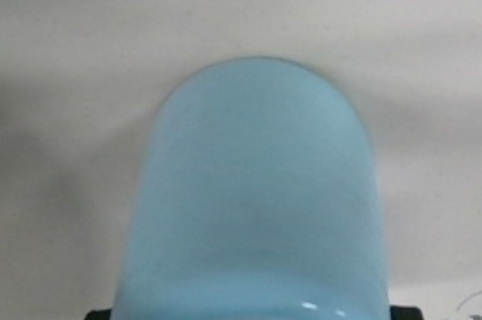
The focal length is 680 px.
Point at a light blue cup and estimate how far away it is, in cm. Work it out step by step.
Location: (255, 252)
Opposite edges: (121, 276), (386, 276)
Size in the image = 386 - 121 = 265 px
Actual size ≈ 5.4 cm
Distance from the camera = focal length · actual size / size in the image = 680 · 5.4 / 265 = 13.9 cm
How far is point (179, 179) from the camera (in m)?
0.150
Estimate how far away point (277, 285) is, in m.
0.122
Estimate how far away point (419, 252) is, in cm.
21.3
